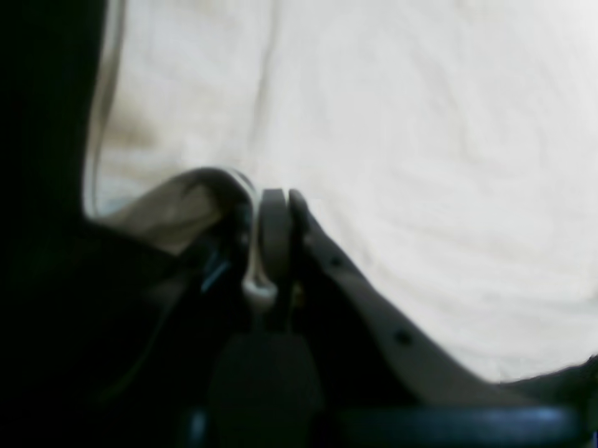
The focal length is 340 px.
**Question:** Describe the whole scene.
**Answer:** A pale, whitish piece of cloth is spread over a very dark background. Dark gripper parts reach in from the bottom of the view, and the edge of the cloth is raised where they meet it. The image is somewhat blurry.

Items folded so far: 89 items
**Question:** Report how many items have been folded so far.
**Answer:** So far, 89 items have been folded.

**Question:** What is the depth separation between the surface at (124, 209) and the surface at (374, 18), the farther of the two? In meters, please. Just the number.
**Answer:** 0.059

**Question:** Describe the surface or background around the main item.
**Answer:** A plain, very dark surface

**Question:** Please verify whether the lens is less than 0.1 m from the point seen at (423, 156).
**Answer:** no

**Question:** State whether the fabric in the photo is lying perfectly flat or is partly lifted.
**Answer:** Partly lifted near the gripper

